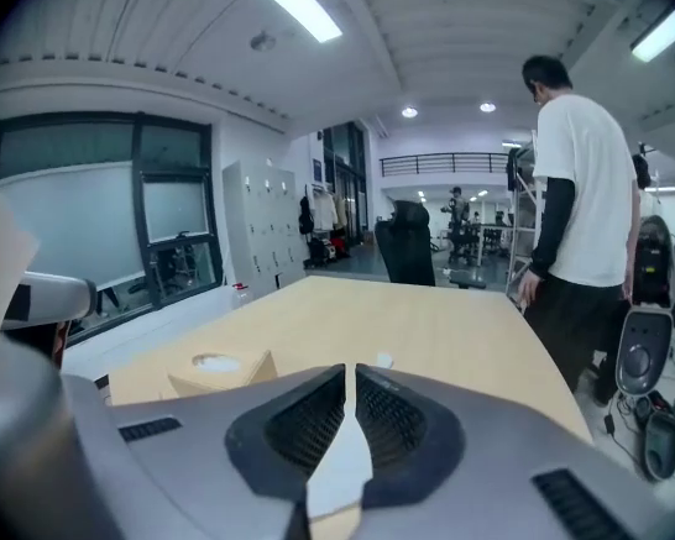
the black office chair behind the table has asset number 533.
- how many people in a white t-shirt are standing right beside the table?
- there's one person in a white t-shirt by the table.
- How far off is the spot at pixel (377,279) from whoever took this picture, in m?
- Depth: 2.60 metres.
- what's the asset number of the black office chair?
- it's 533
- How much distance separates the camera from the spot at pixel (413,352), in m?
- I'd say 0.39 metres.
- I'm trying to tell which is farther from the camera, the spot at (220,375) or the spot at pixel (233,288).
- Looks like the spot at pixel (233,288).
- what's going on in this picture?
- a gripper is holding a pale object over a light wooden table in a workshop-like room, with a person in a white t-shirt standing on the right and an office chair, lockers and a railing behind.
